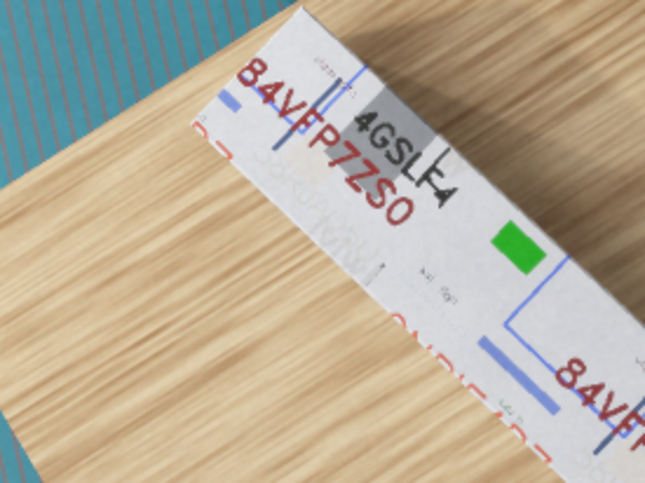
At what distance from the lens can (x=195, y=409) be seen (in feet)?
1.363

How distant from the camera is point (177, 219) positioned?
1.390 feet

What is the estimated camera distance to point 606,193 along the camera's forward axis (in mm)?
404

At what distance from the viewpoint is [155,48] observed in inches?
27.05

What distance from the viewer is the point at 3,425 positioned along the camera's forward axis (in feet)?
2.215
